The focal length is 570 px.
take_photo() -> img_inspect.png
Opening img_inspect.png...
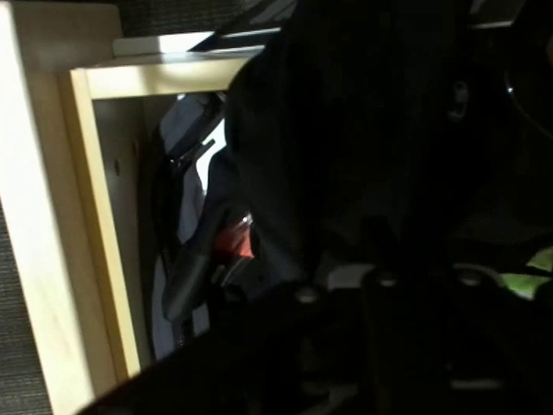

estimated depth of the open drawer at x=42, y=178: 22 cm
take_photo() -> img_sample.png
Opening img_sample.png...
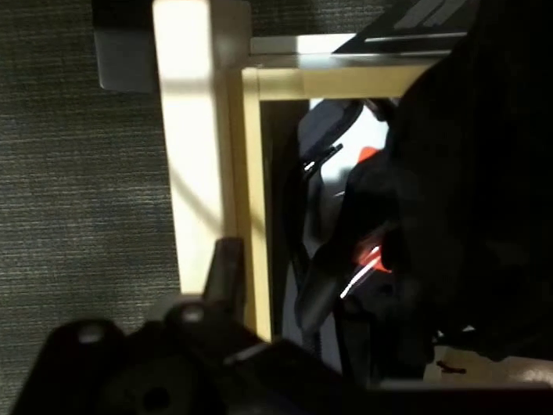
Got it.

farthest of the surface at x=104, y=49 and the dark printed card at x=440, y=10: The surface at x=104, y=49
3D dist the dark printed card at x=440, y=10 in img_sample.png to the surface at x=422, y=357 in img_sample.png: 18 cm
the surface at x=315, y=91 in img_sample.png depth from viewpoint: 22 cm
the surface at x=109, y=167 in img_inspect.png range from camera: 25 cm
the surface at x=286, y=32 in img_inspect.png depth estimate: 22 cm
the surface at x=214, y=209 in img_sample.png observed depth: 21 cm
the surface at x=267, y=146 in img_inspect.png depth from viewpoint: 23 cm
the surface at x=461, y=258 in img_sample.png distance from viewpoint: 23 cm
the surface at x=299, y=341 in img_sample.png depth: 28 cm
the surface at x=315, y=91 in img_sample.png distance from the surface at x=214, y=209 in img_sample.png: 6 cm
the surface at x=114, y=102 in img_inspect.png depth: 25 cm
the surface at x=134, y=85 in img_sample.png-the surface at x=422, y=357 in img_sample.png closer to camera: The surface at x=422, y=357 in img_sample.png
